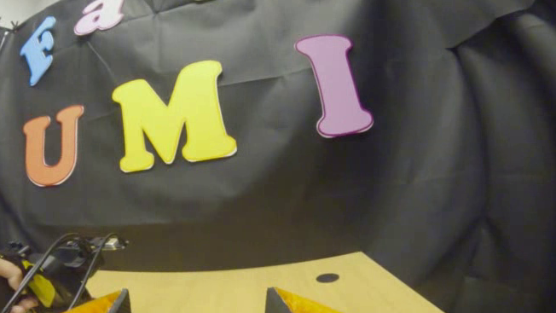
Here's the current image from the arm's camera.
please estimate depth for the point at column 182, row 53
(Unit: millimetres) Answer: 746mm.
Give me the depth of the point at column 110, row 278. (Unit: millimetres) Answer: 590mm.
Distance of the point at column 95, row 47 from the lens? (Unit: millimetres) Answer: 778mm.
Please tell me the depth of the point at column 379, row 221 as seen from the camera. (Unit: millimetres) Answer: 677mm.
What is the depth value of the point at column 266, row 31? (Unit: millimetres) Answer: 731mm.
closer one? the point at column 298, row 292 / the point at column 362, row 130 Answer: The point at column 298, row 292.
How much distance lies between the point at column 266, row 31 and the point at column 182, row 53, point to point? (Unit: millimetres) Answer: 266mm.
Estimate the true distance between the point at column 95, row 47 and the point at column 362, row 130. (Unit: millimetres) Answer: 947mm.
